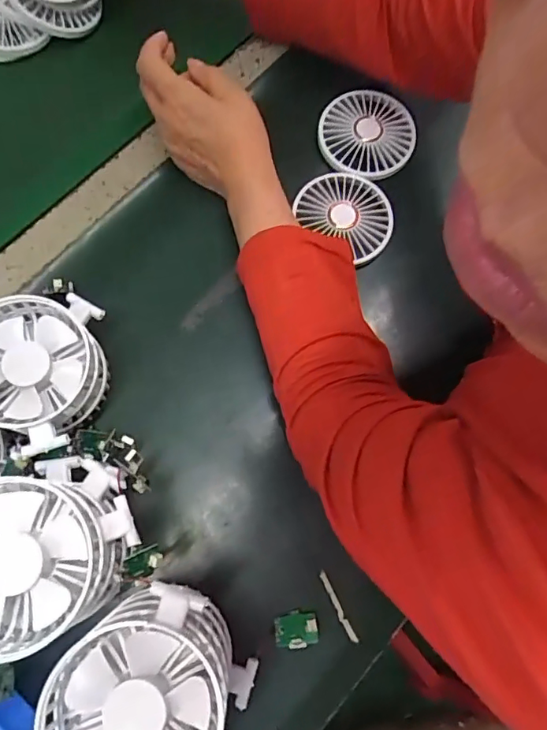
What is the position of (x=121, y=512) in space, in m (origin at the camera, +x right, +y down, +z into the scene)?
(-0.091, 0.088, 0.309)

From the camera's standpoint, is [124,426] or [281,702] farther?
[124,426]

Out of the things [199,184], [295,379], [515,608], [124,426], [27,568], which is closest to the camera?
[515,608]

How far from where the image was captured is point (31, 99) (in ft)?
1.671

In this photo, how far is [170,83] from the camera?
1.330 ft

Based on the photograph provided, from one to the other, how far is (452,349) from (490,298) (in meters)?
0.372

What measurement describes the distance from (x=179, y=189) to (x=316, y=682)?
1.341 feet

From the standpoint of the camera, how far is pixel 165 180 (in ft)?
1.487

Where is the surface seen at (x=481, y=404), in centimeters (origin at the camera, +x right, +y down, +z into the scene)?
(9.8, 1.9, 24.5)

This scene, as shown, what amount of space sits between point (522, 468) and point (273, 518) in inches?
10.39

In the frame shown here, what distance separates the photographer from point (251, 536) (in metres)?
0.401

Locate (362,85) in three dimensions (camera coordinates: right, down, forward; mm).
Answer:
(81, -257, 480)

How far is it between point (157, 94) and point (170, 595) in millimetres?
361

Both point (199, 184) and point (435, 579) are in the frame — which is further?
point (199, 184)

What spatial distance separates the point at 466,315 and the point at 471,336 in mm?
20

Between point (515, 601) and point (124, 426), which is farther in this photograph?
point (124, 426)

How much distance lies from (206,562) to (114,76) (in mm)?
459

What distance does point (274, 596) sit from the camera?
387 mm

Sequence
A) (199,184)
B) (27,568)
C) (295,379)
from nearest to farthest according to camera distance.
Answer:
(27,568), (295,379), (199,184)

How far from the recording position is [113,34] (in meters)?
0.486

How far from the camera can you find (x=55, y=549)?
29.1 centimetres

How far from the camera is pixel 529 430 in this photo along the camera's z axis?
0.195 metres

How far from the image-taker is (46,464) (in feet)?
1.177
